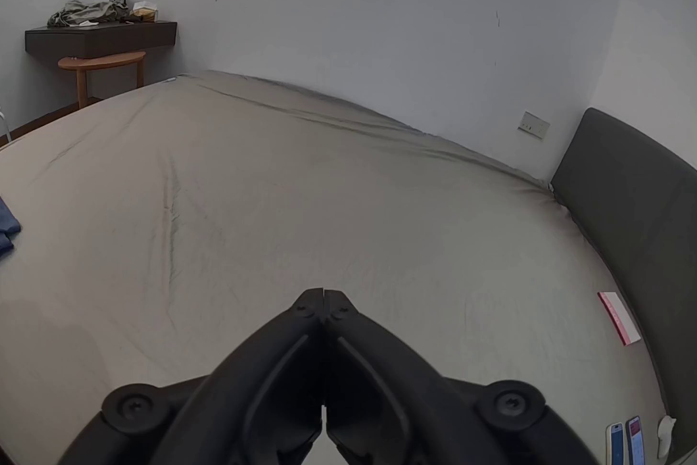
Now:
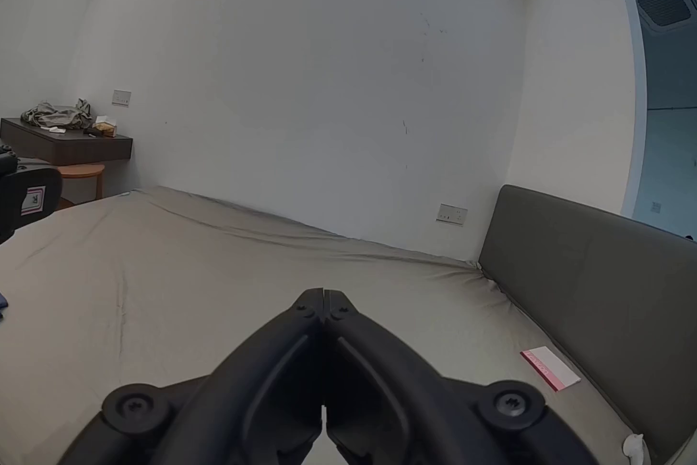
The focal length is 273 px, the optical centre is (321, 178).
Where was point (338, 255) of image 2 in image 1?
[418, 150]
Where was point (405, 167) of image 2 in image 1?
[493, 64]
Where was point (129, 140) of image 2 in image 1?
[173, 24]
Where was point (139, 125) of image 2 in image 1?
[183, 8]
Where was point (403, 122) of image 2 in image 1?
[495, 13]
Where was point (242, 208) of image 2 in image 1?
[306, 92]
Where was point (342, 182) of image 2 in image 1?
[423, 69]
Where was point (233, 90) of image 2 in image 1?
out of view
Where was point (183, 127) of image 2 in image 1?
[237, 3]
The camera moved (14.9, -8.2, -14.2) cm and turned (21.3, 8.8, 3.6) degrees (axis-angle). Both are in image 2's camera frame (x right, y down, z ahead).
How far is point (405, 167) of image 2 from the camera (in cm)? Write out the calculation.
In image 1: (493, 64)
Lens distortion: too large to triangulate
Estimated depth ≈ 140.6 cm
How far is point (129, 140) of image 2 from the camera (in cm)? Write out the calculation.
In image 1: (173, 24)
Lens distortion: too large to triangulate
Estimated depth ≈ 147.7 cm
